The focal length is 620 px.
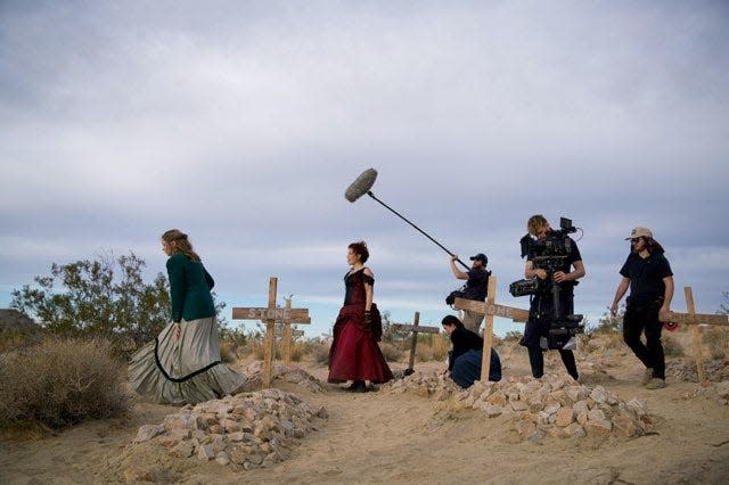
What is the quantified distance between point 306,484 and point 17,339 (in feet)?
29.7

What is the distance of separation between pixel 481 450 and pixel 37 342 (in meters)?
8.30

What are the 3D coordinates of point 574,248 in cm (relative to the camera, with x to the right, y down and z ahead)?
(252, 7, 747)

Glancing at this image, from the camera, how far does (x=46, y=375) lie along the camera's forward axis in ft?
20.9

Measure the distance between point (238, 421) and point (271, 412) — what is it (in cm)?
52

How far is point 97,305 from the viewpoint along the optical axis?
37.8 feet

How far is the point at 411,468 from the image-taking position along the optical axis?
4.77 metres

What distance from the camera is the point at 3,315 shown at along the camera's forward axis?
16547 mm

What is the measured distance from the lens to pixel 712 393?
24.0 ft

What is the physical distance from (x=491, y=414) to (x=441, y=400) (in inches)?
65.9

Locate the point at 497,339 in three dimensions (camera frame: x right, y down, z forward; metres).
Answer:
(3.86, 2.83, 18.17)

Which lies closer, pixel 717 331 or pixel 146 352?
pixel 146 352

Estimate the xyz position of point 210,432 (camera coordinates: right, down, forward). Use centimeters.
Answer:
(-134, 165, 543)

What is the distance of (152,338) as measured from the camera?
11789 millimetres

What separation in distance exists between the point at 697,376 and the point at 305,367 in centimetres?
812

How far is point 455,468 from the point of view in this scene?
184 inches

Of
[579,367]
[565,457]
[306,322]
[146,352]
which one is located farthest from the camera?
[579,367]

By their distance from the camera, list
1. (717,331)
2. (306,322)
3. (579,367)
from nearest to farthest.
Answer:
(306,322) < (579,367) < (717,331)

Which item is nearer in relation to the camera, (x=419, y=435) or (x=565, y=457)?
(x=565, y=457)

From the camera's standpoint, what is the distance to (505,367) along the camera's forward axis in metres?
12.6

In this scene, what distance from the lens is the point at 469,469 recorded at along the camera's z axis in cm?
458

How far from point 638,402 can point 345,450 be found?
107 inches
